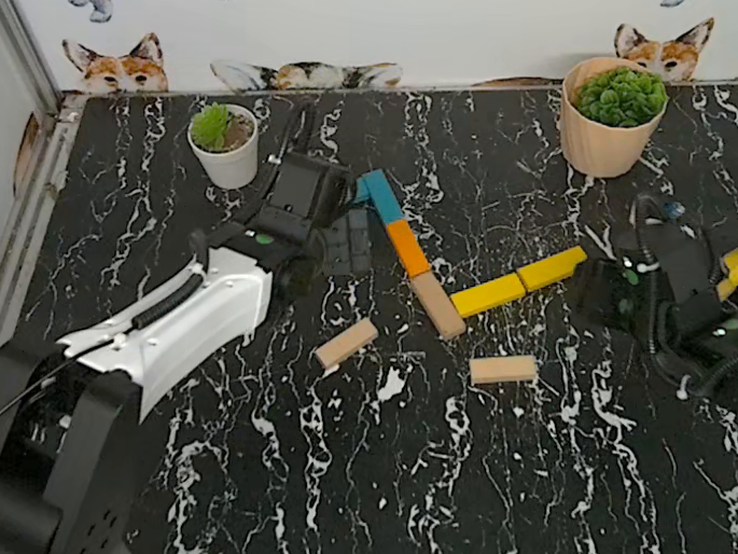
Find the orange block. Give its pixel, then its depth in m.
(411, 254), 1.043 m
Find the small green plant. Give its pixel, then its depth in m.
(211, 123), 1.053 m
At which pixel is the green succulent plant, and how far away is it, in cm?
(621, 97), 106.4 cm
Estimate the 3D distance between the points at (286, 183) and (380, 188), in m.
0.39
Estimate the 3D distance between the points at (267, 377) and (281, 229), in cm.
30.0
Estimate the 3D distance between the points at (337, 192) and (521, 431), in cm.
36.5
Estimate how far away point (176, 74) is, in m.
1.26
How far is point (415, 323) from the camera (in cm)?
98.9
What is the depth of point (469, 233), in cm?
107.8
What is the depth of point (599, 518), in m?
0.84
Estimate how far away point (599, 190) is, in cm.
112.4
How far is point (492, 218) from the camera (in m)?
1.10
